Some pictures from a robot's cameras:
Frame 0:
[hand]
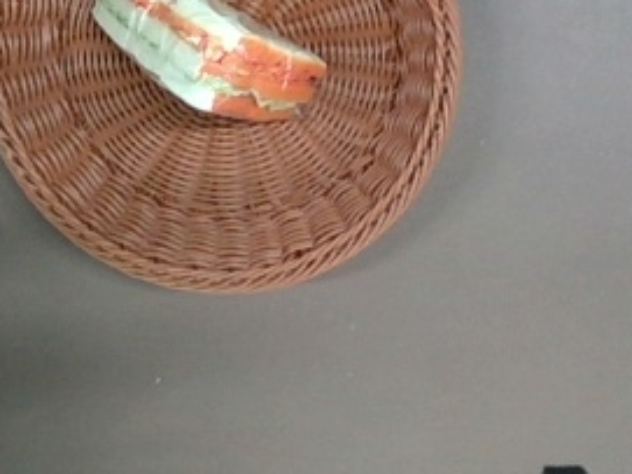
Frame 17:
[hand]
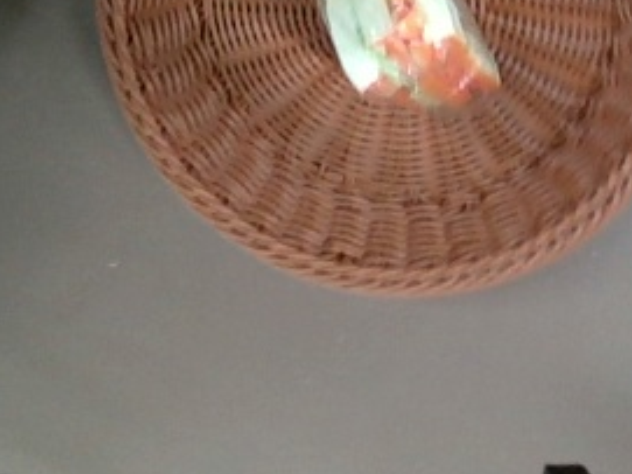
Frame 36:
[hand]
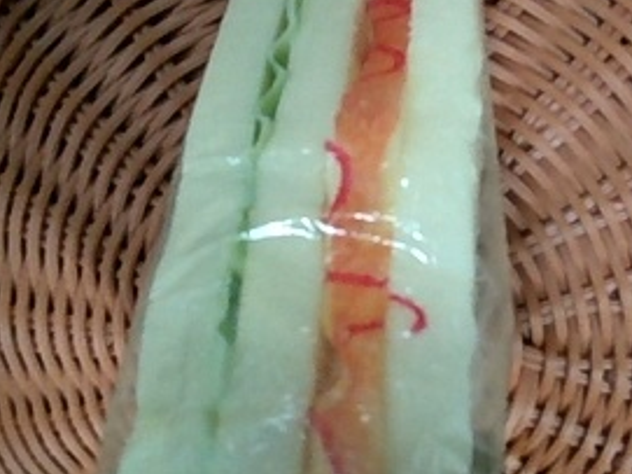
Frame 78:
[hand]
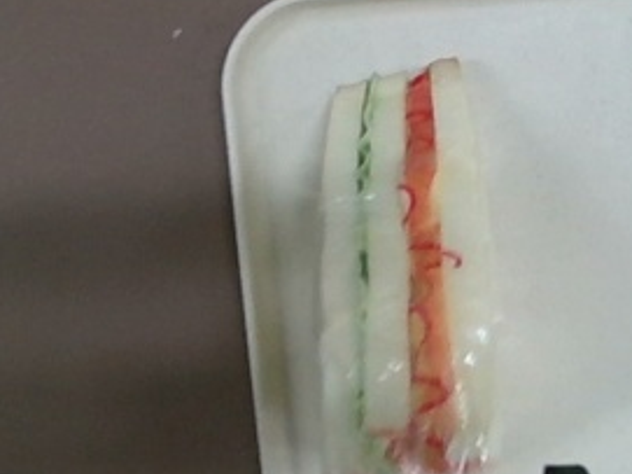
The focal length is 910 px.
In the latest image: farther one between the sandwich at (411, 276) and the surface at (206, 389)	surface at (206, 389)
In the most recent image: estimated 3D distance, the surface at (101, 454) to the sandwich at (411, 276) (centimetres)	17
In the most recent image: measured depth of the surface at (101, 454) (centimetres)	36
